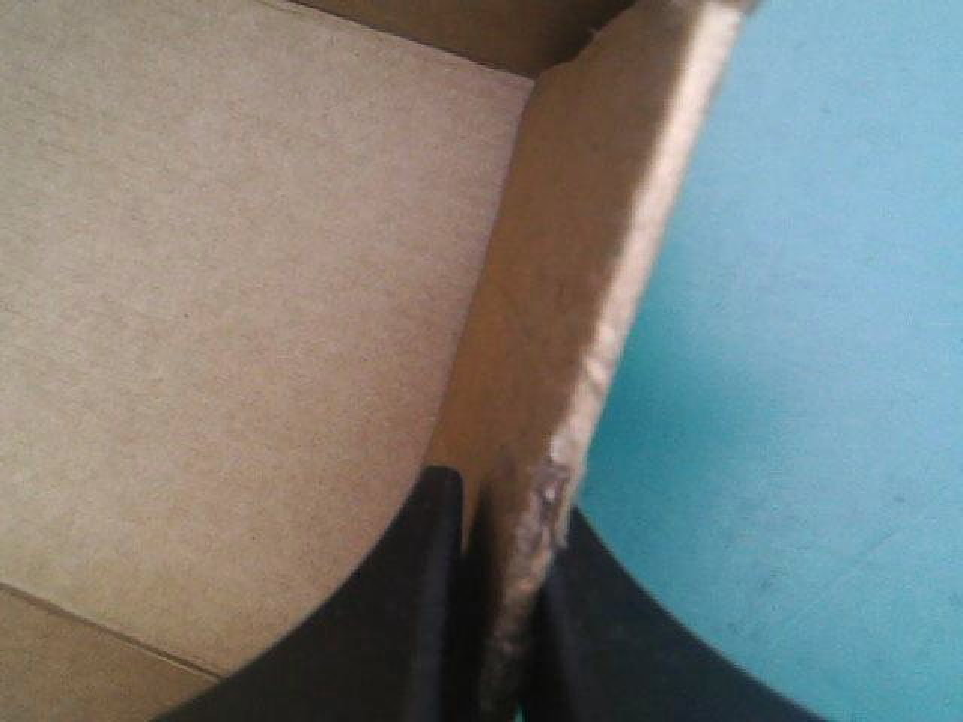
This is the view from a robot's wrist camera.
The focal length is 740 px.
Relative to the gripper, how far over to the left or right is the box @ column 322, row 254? It comes to 42 millimetres to the left.
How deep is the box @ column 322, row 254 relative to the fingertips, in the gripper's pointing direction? The box @ column 322, row 254 is 82 millimetres ahead.
